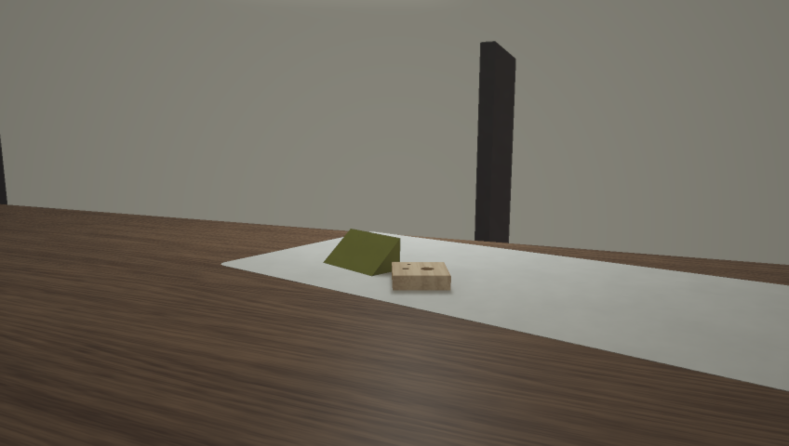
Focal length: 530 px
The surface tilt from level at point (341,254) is 41 deg.
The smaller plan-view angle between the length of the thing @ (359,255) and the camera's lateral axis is 46 deg.
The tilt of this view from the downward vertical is 81 deg.
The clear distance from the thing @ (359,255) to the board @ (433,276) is 1.3 cm.
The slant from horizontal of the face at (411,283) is 90 deg.
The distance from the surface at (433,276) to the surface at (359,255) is 14.1 cm.
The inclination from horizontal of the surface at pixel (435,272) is 2 deg.
